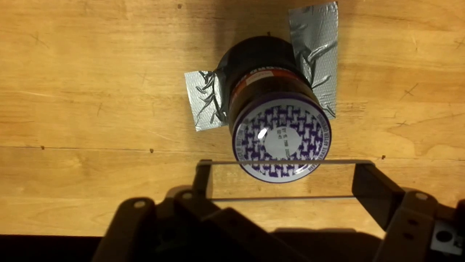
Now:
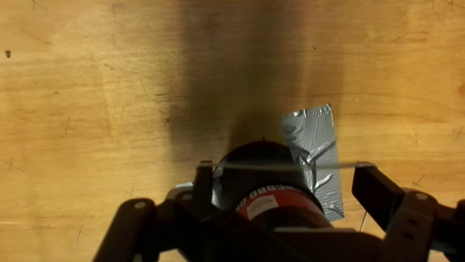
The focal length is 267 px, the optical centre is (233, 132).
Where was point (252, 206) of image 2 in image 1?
[251, 78]
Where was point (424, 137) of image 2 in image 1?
[424, 45]
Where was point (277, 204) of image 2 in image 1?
[272, 75]
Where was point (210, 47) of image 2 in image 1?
out of view
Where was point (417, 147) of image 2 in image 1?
[415, 55]
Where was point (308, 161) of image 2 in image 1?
[308, 59]
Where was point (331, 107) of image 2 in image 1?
[338, 5]
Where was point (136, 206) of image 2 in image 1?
on the gripper
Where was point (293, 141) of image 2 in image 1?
[297, 38]
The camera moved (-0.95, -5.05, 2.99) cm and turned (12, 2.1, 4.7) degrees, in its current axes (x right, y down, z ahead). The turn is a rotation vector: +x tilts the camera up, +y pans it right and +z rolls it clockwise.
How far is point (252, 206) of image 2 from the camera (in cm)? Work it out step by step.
Same point in image 1: (251, 78)
Lens distortion: small
With the camera's turn undone = (251, 78) rotated by (-12, -2.1, -4.7) degrees = (239, 134)
Shift in y = 134 − 206 = -72 px
Pixels from centre = 134 − 132 = 2 px
Depth = (focal length × move down − pixels from centre × move ahead) ÷ shift = (267 × (-5.05) − 2 × 2.99) ÷ (-72) = (-1348.35 − 5.98) ÷ (-72) = -1354.33 ÷ (-72) = 18.8 cm
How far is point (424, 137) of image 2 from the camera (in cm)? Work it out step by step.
Same point in image 1: (424, 45)
Lens distortion: small
With the camera's turn undone = (424, 45) rotated by (-12, -2.1, -4.7) degrees = (396, 91)
Shift in y = 91 − 137 = -46 px
Pixels from centre = 91 − 132 = -41 px
Depth = (focal length × move down − pixels from centre × move ahead) ÷ shift = (267 × (-5.05) − (-41) × 2.99) ÷ (-46) = (-1348.35 − (-122.59)) ÷ (-46) = -1225.76 ÷ (-46) = 26.6 cm
